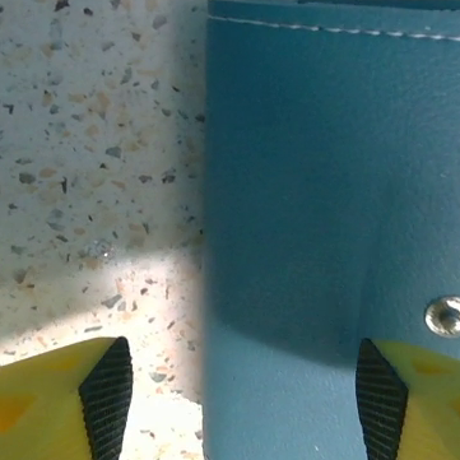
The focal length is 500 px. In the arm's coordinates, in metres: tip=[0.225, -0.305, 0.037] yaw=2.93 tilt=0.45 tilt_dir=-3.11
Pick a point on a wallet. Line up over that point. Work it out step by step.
Wallet: pixel (424, 163)
Going straight down, the gripper lands at: (223, 332)
Offset right in the image: about 0.029 m
Offset up in the image: about 0.038 m
Image right, in the arm's axes = (cos(yaw), sin(yaw)) = (cos(2.93), sin(2.93)) = (-0.978, 0.210)
Image up, in the arm's axes = (-sin(yaw), cos(yaw)) = (-0.210, -0.978)
Move = offset right * image right + offset up * image up = 0.029 * (-0.978, 0.210) + 0.038 * (-0.210, -0.978) = (-0.036, -0.031) m
Goal = tip + move = (0.225, -0.305) + (-0.036, -0.031) = (0.189, -0.336) m
Distance to move = sqrt((-0.036)^2 + (-0.031)^2) = 0.048 m
Lined up before the move (within 0.02 m)? 0.048 >= 0.02, so no
